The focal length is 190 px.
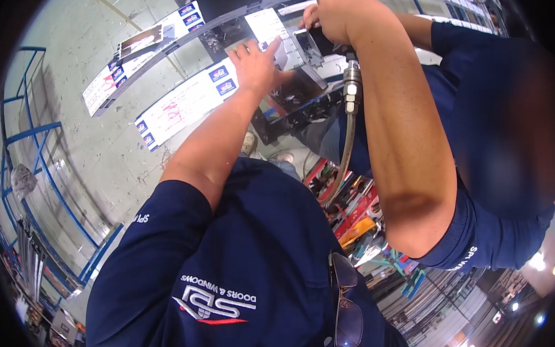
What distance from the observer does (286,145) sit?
4.714ft

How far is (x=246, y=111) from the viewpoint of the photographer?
34.6 cm

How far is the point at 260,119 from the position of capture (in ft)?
1.689

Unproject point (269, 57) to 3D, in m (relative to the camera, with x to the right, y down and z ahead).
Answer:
(-0.019, -0.267, 0.381)

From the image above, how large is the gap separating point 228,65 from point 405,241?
0.490 m

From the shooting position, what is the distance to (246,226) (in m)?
0.224

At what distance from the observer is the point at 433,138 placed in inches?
5.07

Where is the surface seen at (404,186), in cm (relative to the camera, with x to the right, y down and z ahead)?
(12.4, 1.2, 15.7)

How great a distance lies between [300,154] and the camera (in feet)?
4.809

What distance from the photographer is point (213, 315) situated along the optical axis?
0.369 ft

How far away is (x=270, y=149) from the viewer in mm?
1393

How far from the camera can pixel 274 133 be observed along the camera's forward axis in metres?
0.541

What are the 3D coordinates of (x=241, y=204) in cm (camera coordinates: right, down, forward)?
(-5.5, 4.7, 28.4)
